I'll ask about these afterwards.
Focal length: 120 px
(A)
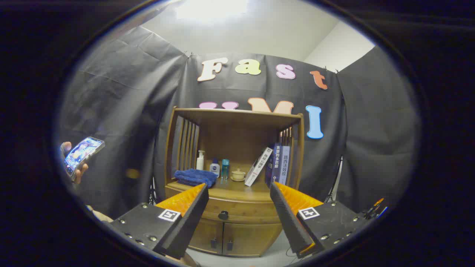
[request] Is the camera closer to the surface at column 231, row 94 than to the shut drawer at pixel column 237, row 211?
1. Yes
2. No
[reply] 2. No
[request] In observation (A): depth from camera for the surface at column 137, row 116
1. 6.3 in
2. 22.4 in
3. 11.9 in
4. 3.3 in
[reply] 2. 22.4 in
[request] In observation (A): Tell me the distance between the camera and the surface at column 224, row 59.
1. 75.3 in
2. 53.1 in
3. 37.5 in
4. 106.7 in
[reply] 3. 37.5 in
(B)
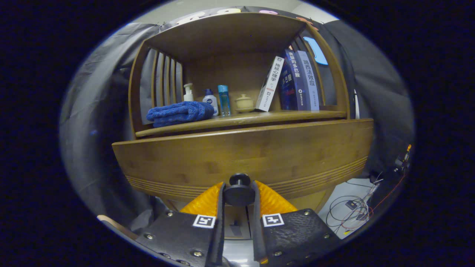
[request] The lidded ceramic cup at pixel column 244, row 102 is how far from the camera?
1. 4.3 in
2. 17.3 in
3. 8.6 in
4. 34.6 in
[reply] 2. 17.3 in
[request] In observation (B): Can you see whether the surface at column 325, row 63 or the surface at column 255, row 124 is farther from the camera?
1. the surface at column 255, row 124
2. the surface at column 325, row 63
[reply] 2. the surface at column 325, row 63
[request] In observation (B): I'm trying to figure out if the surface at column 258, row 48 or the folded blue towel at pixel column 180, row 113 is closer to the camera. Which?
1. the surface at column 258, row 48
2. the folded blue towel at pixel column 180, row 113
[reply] 2. the folded blue towel at pixel column 180, row 113
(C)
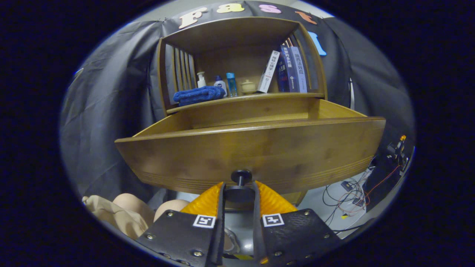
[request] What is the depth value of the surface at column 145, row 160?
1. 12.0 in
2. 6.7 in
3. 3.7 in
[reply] 2. 6.7 in
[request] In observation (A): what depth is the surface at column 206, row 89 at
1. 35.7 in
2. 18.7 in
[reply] 1. 35.7 in
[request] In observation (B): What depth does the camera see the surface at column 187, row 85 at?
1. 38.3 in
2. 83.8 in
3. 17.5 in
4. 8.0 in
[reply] 3. 17.5 in
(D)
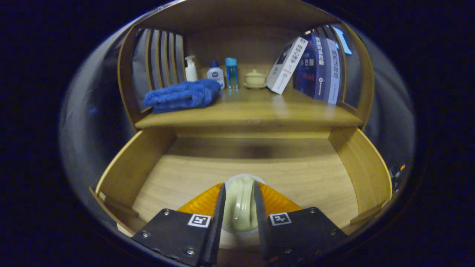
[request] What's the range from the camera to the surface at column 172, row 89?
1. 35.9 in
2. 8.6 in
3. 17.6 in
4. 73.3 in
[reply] 2. 8.6 in
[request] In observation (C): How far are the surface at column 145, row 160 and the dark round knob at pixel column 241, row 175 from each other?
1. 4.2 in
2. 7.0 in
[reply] 2. 7.0 in
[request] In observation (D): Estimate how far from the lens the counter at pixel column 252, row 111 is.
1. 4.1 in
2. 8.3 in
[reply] 2. 8.3 in
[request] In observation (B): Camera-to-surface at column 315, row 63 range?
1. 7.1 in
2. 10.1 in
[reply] 2. 10.1 in
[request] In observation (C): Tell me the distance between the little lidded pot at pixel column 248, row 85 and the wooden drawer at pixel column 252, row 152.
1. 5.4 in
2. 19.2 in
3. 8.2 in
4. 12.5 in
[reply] 2. 19.2 in
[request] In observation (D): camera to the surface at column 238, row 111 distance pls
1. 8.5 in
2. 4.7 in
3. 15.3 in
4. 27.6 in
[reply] 1. 8.5 in
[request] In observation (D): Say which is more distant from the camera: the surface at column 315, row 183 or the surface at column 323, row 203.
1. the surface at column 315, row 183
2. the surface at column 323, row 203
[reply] 1. the surface at column 315, row 183
